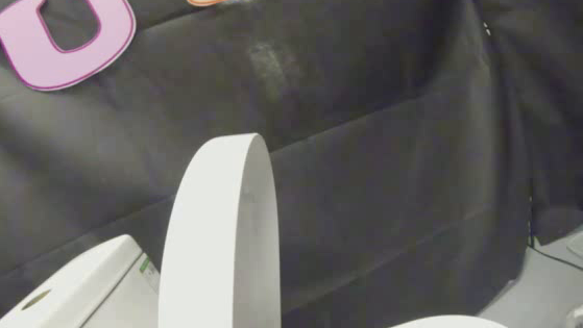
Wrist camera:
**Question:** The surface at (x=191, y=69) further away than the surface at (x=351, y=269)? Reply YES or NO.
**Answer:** NO.

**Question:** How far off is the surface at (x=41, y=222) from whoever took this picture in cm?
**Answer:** Approximately 52.0 cm.

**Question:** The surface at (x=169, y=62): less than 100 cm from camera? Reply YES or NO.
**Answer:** YES.

